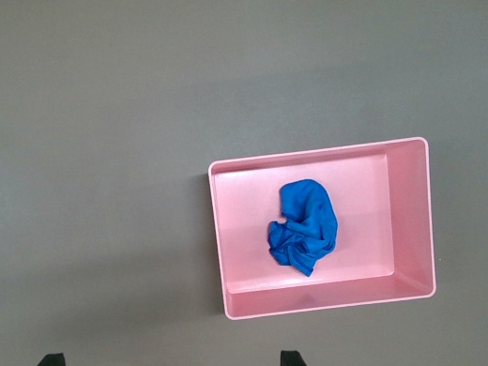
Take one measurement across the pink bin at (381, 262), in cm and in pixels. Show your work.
Physical span ≈ 33.9 cm
Edges: (216, 241), (430, 216)
Apparent span = √((430 − 216)² + (241 − 216)²) = 215 px
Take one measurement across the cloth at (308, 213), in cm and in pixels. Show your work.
Physical span ≈ 14.8 cm
Edges: (293, 265), (317, 183)
Apparent span = √((317 − 293)² + (265 − 183)²) = 85 px
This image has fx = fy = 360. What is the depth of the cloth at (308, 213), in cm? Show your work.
Depth = focal length × physical span ÷ apparent span = 360 × 14.8 ÷ 85 = 62.7 cm
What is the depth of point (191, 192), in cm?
63.4
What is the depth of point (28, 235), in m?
0.647
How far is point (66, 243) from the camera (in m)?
0.648
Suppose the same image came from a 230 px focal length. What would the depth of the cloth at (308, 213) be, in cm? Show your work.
Depth = focal length × physical span ÷ apparent span = 230 × 14.8 ÷ 85 = 40.0 cm
